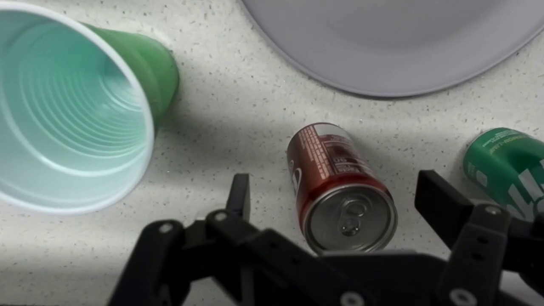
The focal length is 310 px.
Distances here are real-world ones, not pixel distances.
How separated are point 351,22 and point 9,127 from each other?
0.718ft

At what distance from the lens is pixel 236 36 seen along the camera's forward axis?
0.233 m

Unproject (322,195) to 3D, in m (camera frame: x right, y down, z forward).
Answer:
(0.027, 0.024, 0.176)

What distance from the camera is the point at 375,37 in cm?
23.5

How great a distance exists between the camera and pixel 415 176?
0.287 metres

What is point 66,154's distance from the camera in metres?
0.177

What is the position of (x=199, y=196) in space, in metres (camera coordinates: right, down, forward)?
(-0.069, 0.040, 0.289)

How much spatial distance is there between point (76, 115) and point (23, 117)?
35mm

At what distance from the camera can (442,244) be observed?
0.322 metres

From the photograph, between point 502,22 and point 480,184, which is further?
point 480,184

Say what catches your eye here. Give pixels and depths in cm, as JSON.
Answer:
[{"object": "red cylindrical metal can", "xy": [331, 166], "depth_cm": 19.2}, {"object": "green cylindrical metal can", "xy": [505, 161], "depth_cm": 24.0}, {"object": "round grey plate", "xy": [382, 51], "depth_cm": 23.8}, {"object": "green tapered plastic cup", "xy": [148, 70], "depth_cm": 15.2}]

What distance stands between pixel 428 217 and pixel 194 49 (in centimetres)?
19.4

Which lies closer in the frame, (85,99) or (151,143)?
(151,143)

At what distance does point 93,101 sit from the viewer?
216mm

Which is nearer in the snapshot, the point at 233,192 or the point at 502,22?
the point at 233,192

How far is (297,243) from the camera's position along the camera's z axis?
0.315 metres

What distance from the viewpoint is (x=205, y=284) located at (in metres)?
0.331

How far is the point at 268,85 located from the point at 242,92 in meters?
0.022
